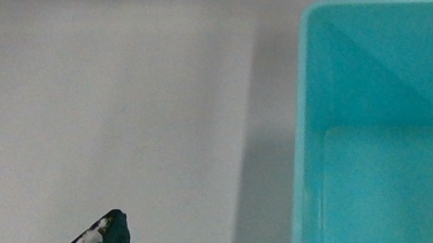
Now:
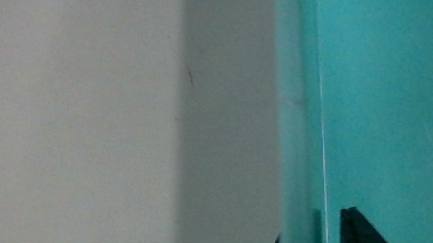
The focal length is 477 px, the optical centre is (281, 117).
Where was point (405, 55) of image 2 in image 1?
[378, 237]
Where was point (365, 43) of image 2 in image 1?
[352, 229]
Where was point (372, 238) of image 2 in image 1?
on the gripper
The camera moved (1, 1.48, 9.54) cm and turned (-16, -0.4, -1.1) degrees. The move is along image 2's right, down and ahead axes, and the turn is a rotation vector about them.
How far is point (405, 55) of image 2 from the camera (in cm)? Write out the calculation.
Same point in image 1: (378, 237)
Lens distortion: small
With the camera's turn undone = (378, 237) rotated by (16, 0.4, 1.1) degrees = (378, 103)
Shift in y = 103 − 55 = 48 px
Pixels from centre = 103 − 117 = -14 px
Depth = (focal length × move down − pixels from centre × move ahead) ÷ shift = (477 × 1.48 − (-14) × 9.54) ÷ 48 = (705.96 − (-133.56)) ÷ 48 = 839.52 ÷ 48 = 17.5 cm
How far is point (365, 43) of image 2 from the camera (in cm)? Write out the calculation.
Same point in image 1: (352, 229)
Lens distortion: small
With the camera's turn undone = (352, 229) rotated by (16, 0.4, 1.1) degrees = (353, 95)
Shift in y = 95 − 43 = 52 px
Pixels from centre = 95 − 117 = -22 px
Depth = (focal length × move down − pixels from centre × move ahead) ÷ shift = (477 × 1.48 − (-22) × 9.54) ÷ 52 = (705.96 − (-209.88)) ÷ 52 = 915.84 ÷ 52 = 17.6 cm
